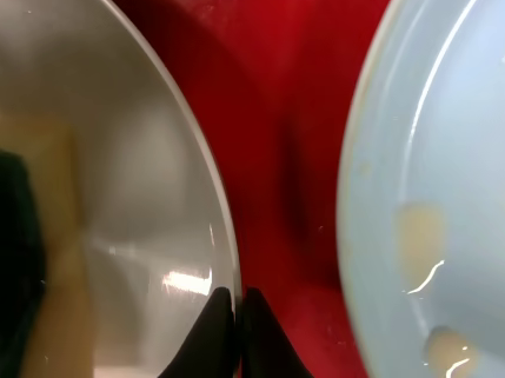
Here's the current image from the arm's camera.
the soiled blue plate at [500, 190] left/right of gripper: Right.
